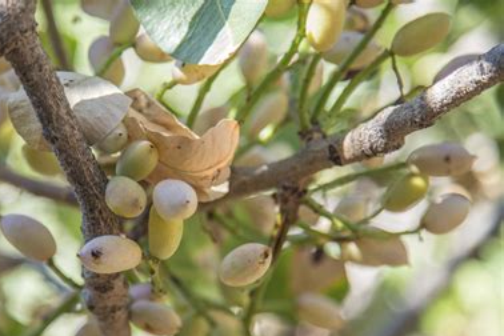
- Which is at a greater distance from the camera, the twig at pixel <4, 175> or the dried brown leaf at pixel <184, 147>? Reply in plain English.
- Comparing how far the twig at pixel <4, 175> and the dried brown leaf at pixel <184, 147> are from the camera, the farther is the twig.
- The thick branch at pixel <87, 195> — depth (inches)? Reply in plain English.
- From where the picture was taken, the thick branch at pixel <87, 195> is about 18.9 inches away.
- How far away from the viewer does the unripe pistachio at pixel <442, 159> sit (inches)? Reply in plain English.
- From the viewpoint of this photo, the unripe pistachio at pixel <442, 159> is 20.9 inches away.
- what's the real distance the twig at pixel <4, 175> to the thick branch at pixel <87, 195>
Measure in inches. Reply in plain English.
- The real-world distance between the twig at pixel <4, 175> and the thick branch at pixel <87, 195> is approximately 8.2 inches.
- Say which is nearer to the lens: the small green fruit at pixel <110, 255> or point <198, 323>. Reply in plain English.
- Comparing the small green fruit at pixel <110, 255> and point <198, 323>, the smaller distance from the camera belongs to the small green fruit at pixel <110, 255>.
- is the camera less than 14 inches away from point <468, 130>
- no
